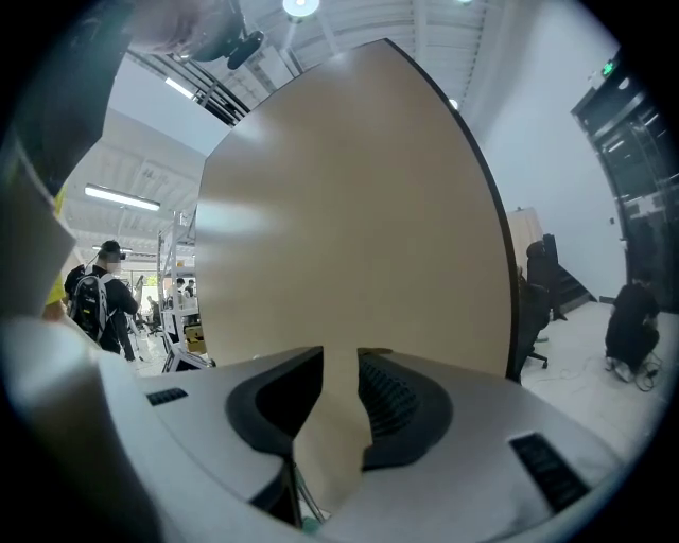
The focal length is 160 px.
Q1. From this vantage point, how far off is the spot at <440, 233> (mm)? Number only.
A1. 180

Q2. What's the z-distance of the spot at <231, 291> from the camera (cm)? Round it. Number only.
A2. 38

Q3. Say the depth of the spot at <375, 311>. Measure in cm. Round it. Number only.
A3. 22

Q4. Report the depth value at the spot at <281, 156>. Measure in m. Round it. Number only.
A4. 0.31

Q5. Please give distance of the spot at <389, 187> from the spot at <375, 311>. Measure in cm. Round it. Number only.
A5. 18

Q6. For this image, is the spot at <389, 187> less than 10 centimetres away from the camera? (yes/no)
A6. no

